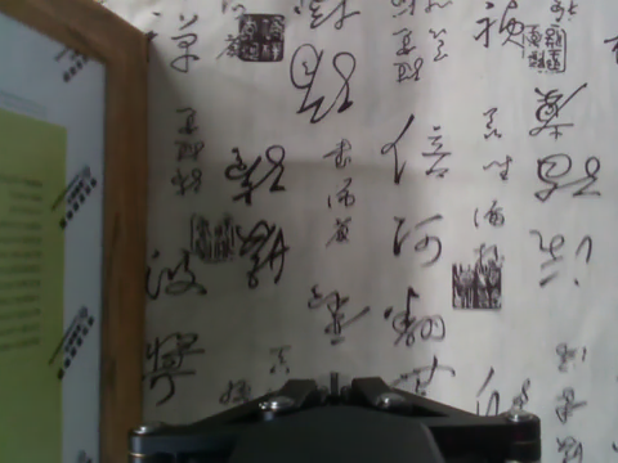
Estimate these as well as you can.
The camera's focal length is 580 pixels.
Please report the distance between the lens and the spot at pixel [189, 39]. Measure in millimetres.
Approximately 381 millimetres.
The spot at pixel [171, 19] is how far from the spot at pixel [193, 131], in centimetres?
Somewhere around 7.4 centimetres.
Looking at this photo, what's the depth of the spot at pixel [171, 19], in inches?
Roughly 15.1 inches.
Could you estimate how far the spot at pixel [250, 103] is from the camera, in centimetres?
Approximately 37.7 centimetres.
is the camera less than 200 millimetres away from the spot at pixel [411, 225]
No.
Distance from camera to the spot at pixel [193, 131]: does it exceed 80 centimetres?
No.
